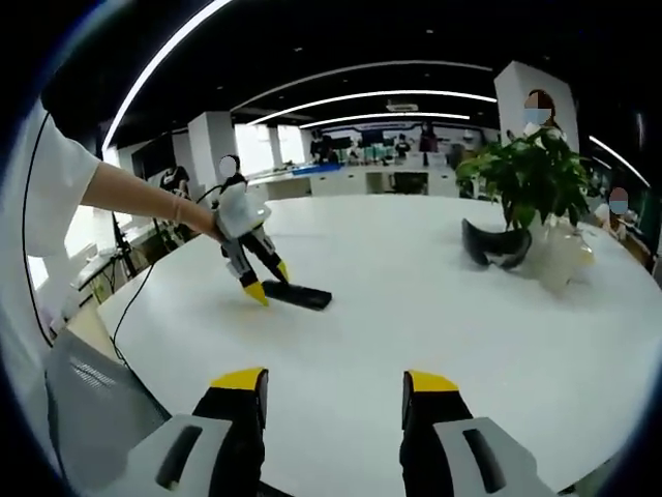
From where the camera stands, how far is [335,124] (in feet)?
15.487

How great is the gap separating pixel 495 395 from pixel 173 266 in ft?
2.844

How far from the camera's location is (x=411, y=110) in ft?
13.338

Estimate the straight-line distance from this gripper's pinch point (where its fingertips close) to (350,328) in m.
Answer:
0.183

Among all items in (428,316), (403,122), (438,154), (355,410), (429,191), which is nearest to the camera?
(355,410)

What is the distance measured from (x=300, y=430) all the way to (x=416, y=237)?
20.59 inches

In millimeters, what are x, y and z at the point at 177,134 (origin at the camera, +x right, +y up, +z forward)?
(-3003, 2559, 2844)

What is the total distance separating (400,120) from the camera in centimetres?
429.0

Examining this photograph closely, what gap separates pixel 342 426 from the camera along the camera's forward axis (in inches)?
7.10

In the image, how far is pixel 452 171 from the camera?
2.260m

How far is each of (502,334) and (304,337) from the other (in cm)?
29.5

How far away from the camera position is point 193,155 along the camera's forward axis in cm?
300.6

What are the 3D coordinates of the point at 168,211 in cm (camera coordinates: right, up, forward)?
(-27.0, 9.0, 27.7)

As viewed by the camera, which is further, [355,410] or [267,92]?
[267,92]

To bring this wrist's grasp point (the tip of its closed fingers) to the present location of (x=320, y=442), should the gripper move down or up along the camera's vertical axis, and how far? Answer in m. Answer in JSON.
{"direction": "down", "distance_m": 0.119}

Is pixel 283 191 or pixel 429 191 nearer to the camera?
pixel 429 191

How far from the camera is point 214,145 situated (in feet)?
9.624

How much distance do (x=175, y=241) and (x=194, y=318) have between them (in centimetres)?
200.8

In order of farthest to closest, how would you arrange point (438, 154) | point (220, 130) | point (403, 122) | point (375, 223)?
point (403, 122) → point (220, 130) → point (438, 154) → point (375, 223)

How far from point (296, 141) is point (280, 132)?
0.492 m

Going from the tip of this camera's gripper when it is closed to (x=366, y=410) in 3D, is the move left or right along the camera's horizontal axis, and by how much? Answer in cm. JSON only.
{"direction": "right", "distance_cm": 2.5}

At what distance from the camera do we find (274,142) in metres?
4.588

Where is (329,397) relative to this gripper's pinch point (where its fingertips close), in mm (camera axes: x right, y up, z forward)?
(-15, -91, 86)

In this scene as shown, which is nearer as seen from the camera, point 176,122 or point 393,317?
point 393,317

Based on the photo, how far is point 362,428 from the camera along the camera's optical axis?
175mm

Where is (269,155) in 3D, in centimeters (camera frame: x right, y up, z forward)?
(-153.8, 269.1, 469.3)

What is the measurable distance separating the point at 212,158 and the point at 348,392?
394.6 cm
